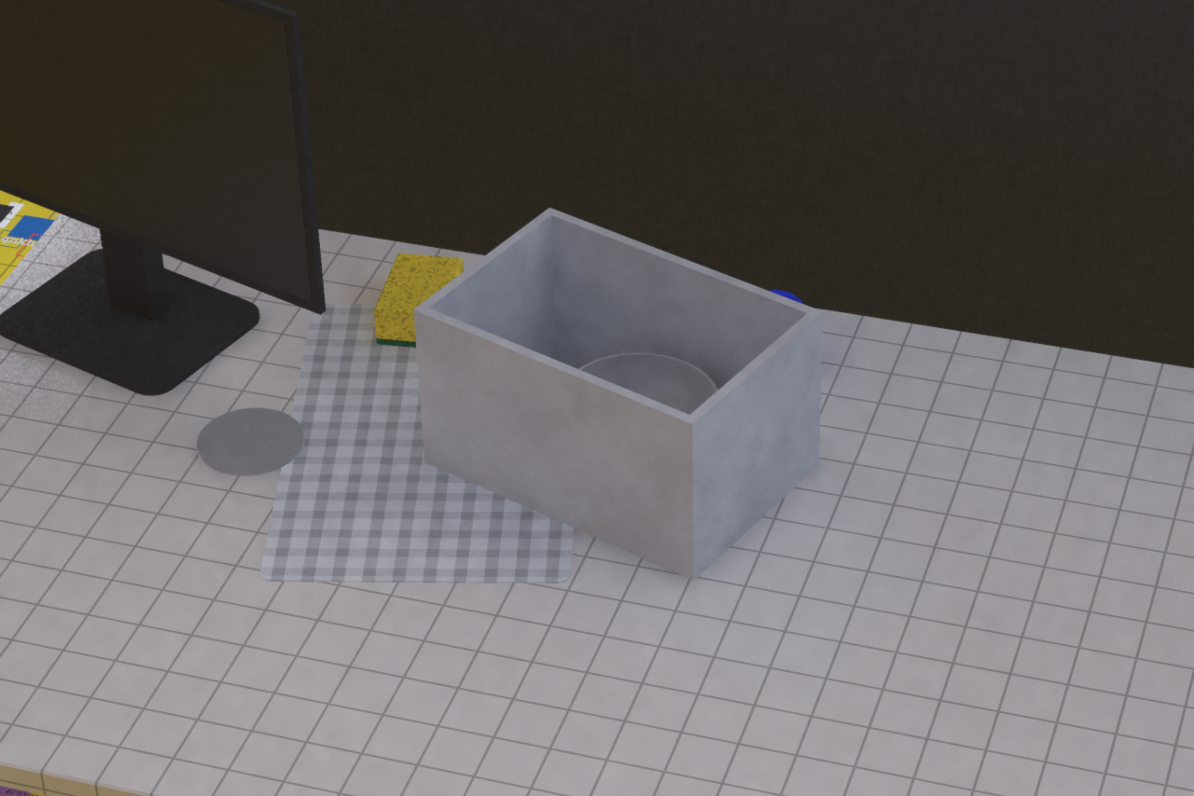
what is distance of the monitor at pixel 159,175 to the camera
Estimated at 2.87 m.
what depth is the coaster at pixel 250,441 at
Roughly 2.85 m.
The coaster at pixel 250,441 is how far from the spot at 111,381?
approx 0.18 m
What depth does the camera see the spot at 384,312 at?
2.95 m from the camera.
